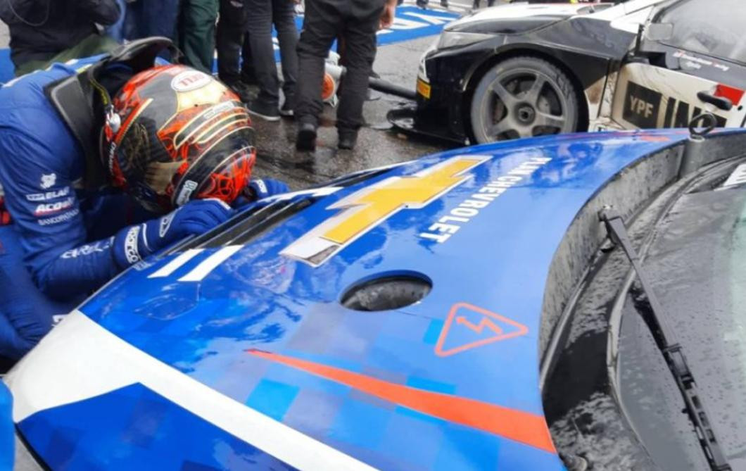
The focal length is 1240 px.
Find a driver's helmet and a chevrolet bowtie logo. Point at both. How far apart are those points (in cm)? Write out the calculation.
Driver's helmet: pixel (176, 138), depth: about 231.2 cm
Chevrolet bowtie logo: pixel (379, 208), depth: about 207.1 cm
Gap across the image: about 40.0 cm
Depth gap = 231.2 - 207.1 = 24.1 cm
Distance = sqrt(gap across the image^2 + depth gap^2) = sqrt(40.0^2 + 24.1^2) = 46.7 cm
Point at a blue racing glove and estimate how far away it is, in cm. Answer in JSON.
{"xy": [169, 230], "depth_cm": 226.8}
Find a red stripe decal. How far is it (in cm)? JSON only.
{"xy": [435, 404], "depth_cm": 163.0}
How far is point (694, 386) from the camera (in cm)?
169.1
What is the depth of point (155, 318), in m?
1.846
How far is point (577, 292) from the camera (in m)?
1.902
